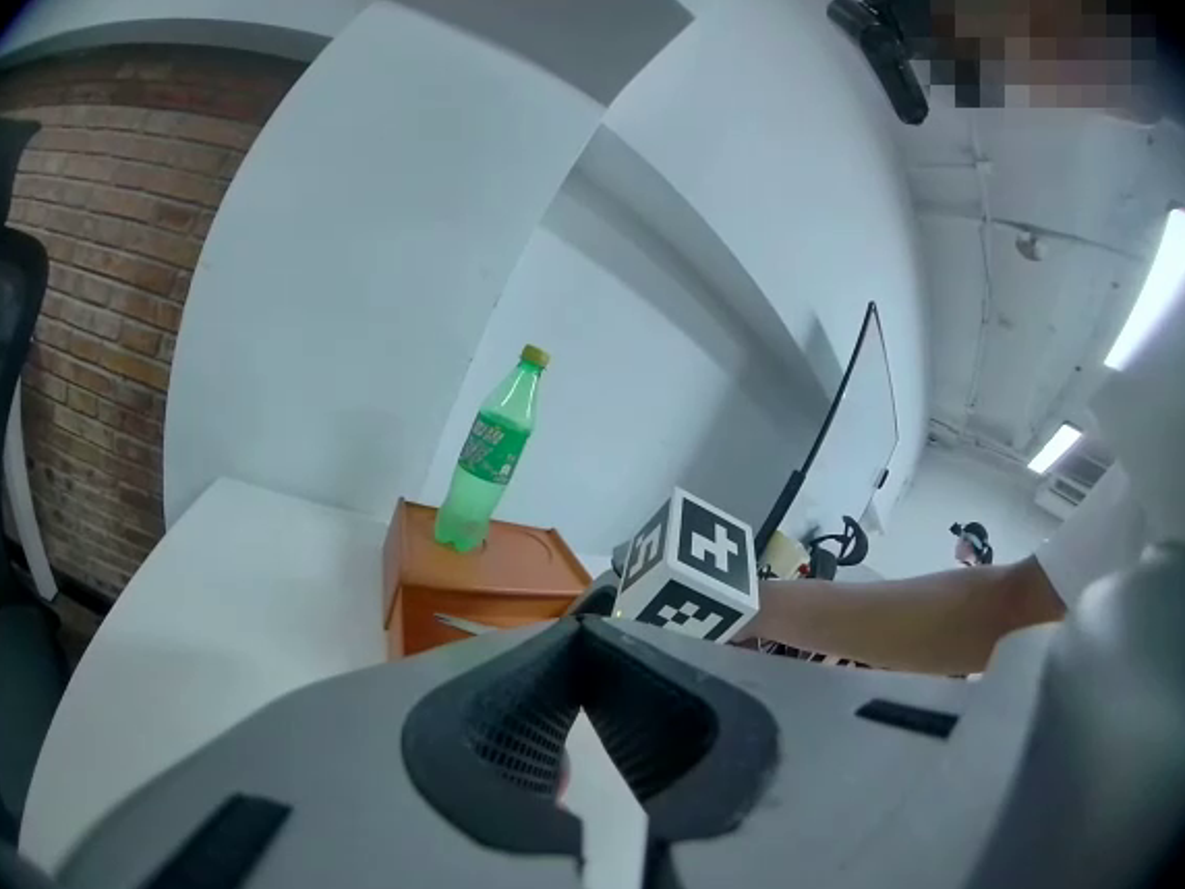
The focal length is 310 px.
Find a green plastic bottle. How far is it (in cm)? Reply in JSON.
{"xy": [506, 423], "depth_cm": 30.4}
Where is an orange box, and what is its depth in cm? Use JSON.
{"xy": [523, 577], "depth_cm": 35.7}
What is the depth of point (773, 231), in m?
0.558
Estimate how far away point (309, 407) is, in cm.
33.4
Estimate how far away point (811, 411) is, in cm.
116.0
